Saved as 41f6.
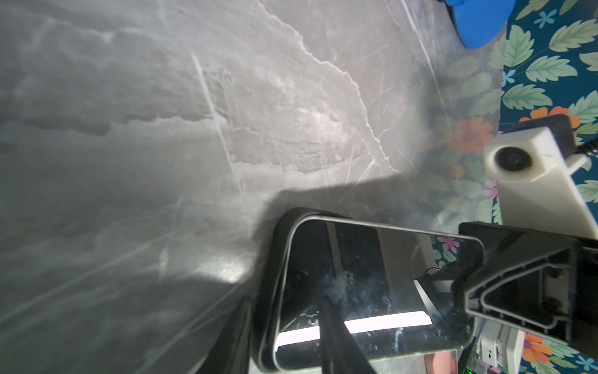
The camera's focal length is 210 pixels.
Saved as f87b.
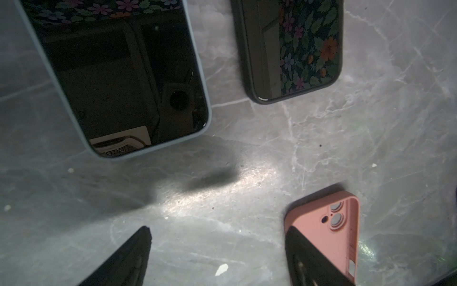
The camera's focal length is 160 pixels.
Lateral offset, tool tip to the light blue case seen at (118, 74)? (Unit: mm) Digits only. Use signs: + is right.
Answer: -54
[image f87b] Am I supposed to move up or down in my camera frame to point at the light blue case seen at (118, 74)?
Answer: up
